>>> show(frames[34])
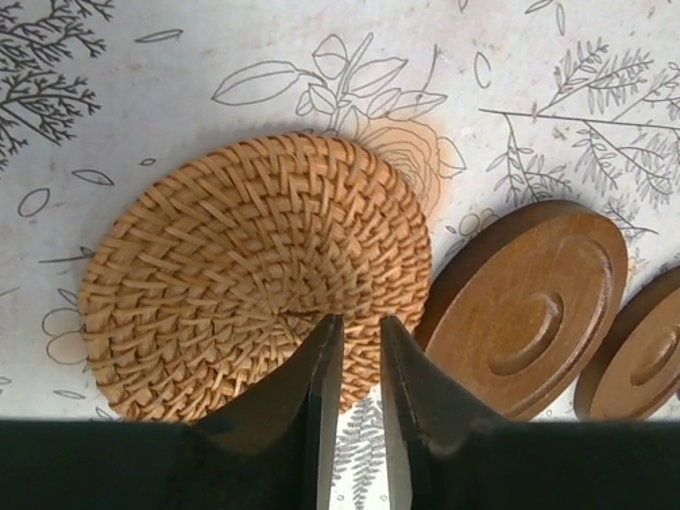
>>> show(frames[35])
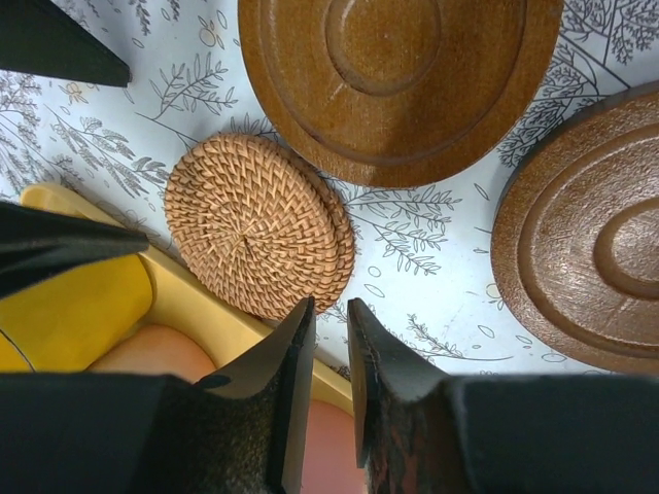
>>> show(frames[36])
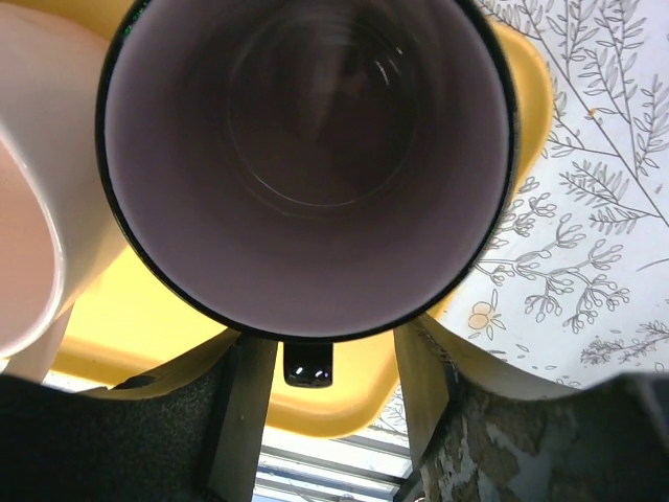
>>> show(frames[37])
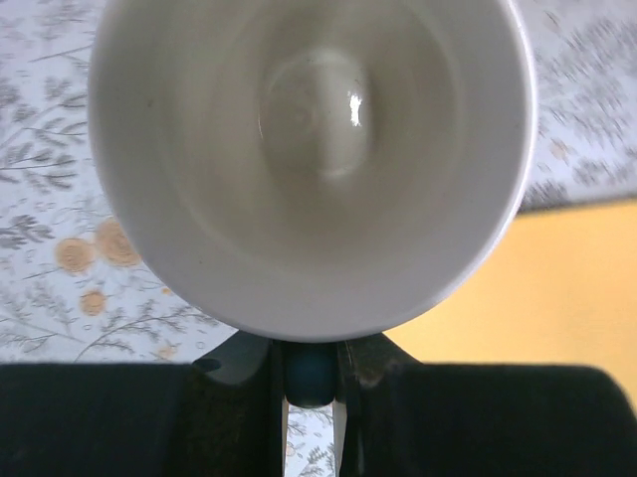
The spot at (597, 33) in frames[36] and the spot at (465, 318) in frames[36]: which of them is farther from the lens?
The spot at (465, 318) in frames[36].
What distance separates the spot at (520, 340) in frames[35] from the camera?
18.2 centimetres.
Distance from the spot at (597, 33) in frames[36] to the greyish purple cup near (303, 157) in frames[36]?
12.0 centimetres.
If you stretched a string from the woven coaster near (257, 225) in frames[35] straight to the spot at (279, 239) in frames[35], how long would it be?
1.2 centimetres.
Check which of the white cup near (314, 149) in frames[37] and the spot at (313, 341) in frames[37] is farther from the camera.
The white cup near (314, 149) in frames[37].
